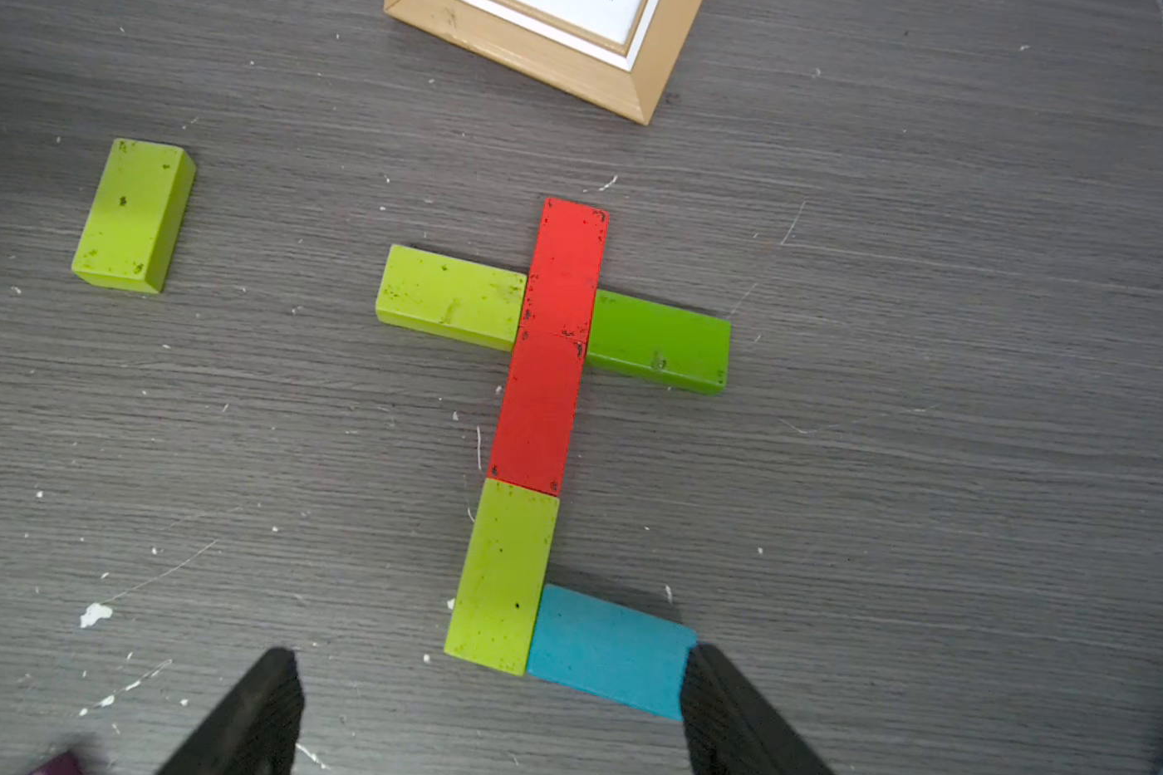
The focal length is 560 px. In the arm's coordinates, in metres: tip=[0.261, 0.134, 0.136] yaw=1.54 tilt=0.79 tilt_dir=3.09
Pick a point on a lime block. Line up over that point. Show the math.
Lime block: pixel (502, 577)
Going straight down, the gripper lands at: (495, 614)
Error right in the picture ≈ 0.002 m
Error up in the picture ≈ 0.011 m
Picture right, in the arm's axes = (cos(yaw), sin(yaw)) = (cos(1.54), sin(1.54)) = (0.031, 1.000)
Picture up, in the arm's axes = (-sin(yaw), cos(yaw)) = (-1.000, 0.031)
Move = error right × picture right + error up × picture up = 0.002 × (0.031, 1.000) + 0.011 × (-1.000, 0.031) = (-0.011, 0.002) m
New position = tip + move = (0.261, 0.134) + (-0.011, 0.002) = (0.250, 0.136) m
Length of the move = √((-0.011)² + 0.002²) = 0.011 m
Lined up before the move (within 0.02 m)? 0.011 < 0.02, so yes
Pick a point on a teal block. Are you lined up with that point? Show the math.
Teal block: pixel (610, 650)
Going straight down, the gripper lands at: (495, 614)
Error right in the picture ≈ 0.040 m
Error up in the picture ≈ -0.011 m
Picture right, in the arm's axes = (cos(yaw), sin(yaw)) = (cos(1.54), sin(1.54)) = (0.031, 1.000)
Picture up, in the arm's axes = (-sin(yaw), cos(yaw)) = (-1.000, 0.031)
Move = error right × picture right + error up × picture up = 0.040 × (0.031, 1.000) + (-0.011) × (-1.000, 0.031) = (0.012, 0.040) m
New position = tip + move = (0.261, 0.134) + (0.012, 0.040) = (0.273, 0.174) m
Length of the move = √(0.012² + 0.040²) = 0.042 m
Lined up (within 0.02 m)? 0.042 ≥ 0.02, so no
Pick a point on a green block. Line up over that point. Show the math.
Green block: pixel (660, 345)
Going straight down, the gripper lands at: (495, 614)
Error right in the picture ≈ 0.065 m
Error up in the picture ≈ 0.096 m
Picture right, in the arm's axes = (cos(yaw), sin(yaw)) = (cos(1.54), sin(1.54)) = (0.031, 1.000)
Picture up, in the arm's axes = (-sin(yaw), cos(yaw)) = (-1.000, 0.031)
Move = error right × picture right + error up × picture up = 0.065 × (0.031, 1.000) + 0.096 × (-1.000, 0.031) = (-0.094, 0.068) m
New position = tip + move = (0.261, 0.134) + (-0.094, 0.068) = (0.167, 0.202) m
Length of the move = √((-0.094)² + 0.068²) = 0.116 m
Lined up before the move (within 0.02 m)? 0.116 ≥ 0.02, so no
